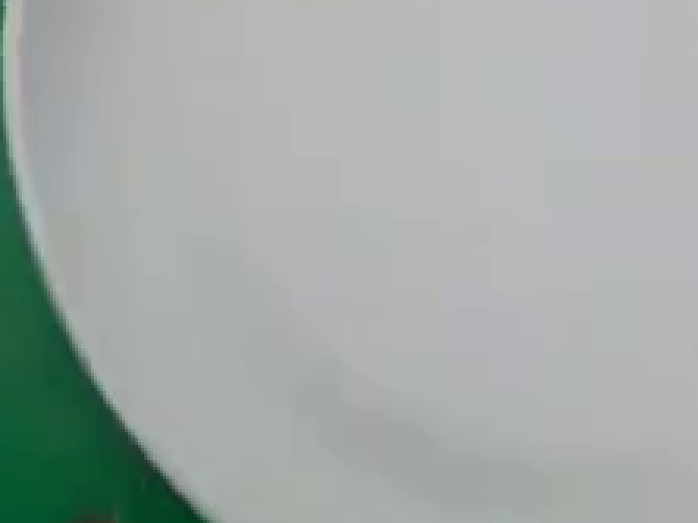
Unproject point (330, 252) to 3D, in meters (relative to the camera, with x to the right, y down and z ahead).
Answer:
(-0.004, -0.001, 0.171)

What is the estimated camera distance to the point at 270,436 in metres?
0.158

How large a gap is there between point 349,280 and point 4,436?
0.062 m

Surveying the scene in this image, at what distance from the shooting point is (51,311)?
166 millimetres

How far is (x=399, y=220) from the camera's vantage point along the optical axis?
0.574 ft

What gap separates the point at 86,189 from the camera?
159 mm

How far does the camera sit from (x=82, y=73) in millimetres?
165

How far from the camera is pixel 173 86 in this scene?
0.171 metres

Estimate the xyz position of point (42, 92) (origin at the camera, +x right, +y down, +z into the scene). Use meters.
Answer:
(-0.048, -0.026, 0.157)

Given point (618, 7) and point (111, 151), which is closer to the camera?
point (111, 151)

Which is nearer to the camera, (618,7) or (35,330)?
(35,330)

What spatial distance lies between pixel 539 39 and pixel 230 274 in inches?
2.71

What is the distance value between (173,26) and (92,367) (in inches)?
2.47

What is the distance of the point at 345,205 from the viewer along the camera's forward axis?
174mm

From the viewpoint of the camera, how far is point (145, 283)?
159mm

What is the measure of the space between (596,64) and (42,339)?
0.349ft

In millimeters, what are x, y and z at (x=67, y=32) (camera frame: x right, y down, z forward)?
(-46, -37, 164)

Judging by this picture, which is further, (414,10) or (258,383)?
(414,10)

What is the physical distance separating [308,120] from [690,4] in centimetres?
7.2

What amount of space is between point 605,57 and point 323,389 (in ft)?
0.253

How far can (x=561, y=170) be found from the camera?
18.3 centimetres
